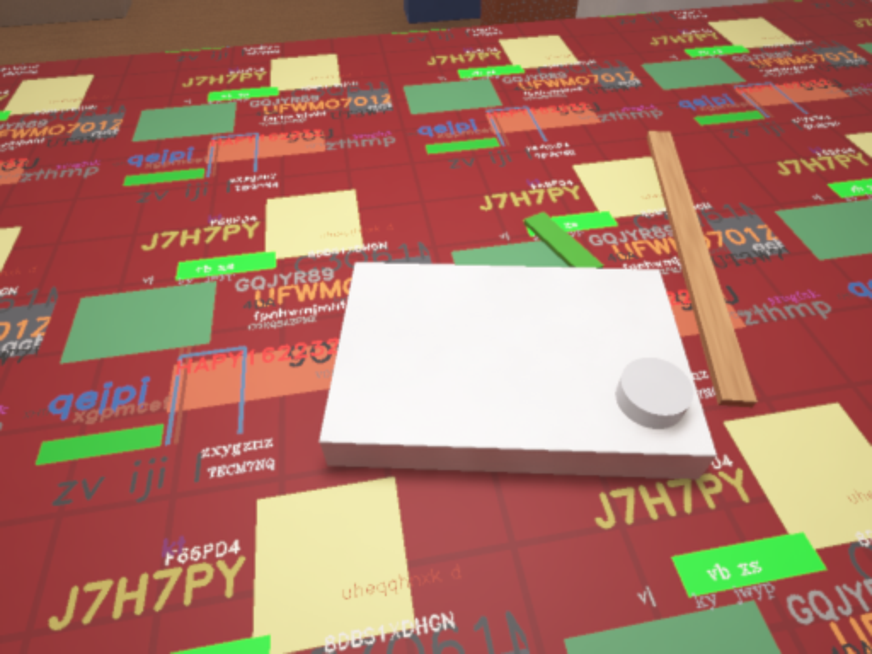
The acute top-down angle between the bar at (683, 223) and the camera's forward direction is 6 deg.
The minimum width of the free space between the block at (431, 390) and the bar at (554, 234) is 0.6 inches.
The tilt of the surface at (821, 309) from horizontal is 0 deg.
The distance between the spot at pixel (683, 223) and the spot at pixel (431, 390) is 8.6 inches.
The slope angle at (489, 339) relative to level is 0 deg.
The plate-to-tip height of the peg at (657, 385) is 0.5 inches.
